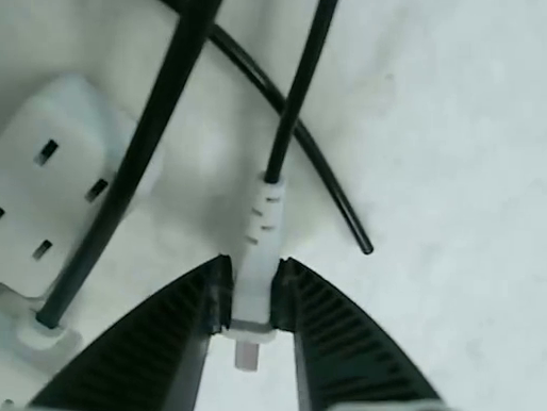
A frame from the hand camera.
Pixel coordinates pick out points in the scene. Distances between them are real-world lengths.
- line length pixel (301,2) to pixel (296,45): 8 mm
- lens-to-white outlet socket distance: 105 mm
